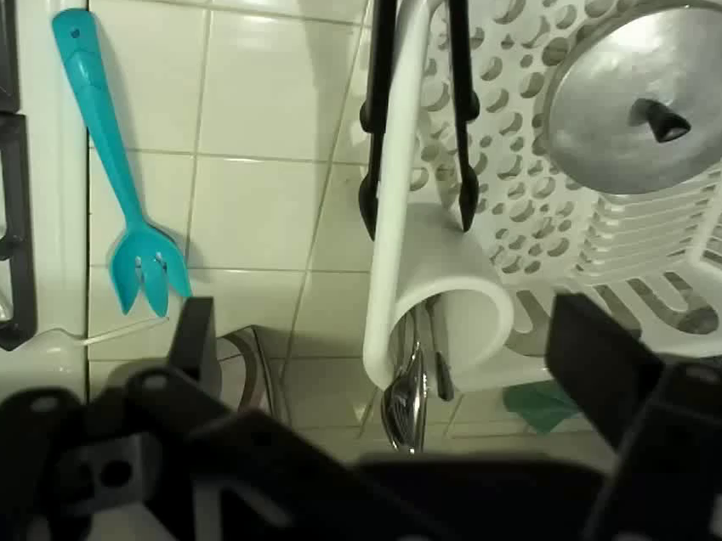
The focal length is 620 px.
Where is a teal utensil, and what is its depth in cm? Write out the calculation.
Pixel: (145, 263)
Opposite edges: (62, 12), (163, 315)
Apparent span = √((163 − 62)² + (315 − 12)²) = 319 px
Physical span ≈ 26.3 cm
Depth = focal length × physical span ÷ apparent span = 620 × 26.3 ÷ 319 = 51.1 cm
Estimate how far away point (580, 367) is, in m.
0.144
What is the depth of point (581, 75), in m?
0.473
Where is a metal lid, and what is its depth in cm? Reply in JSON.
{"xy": [659, 85], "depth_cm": 47.0}
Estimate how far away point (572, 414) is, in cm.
72.5
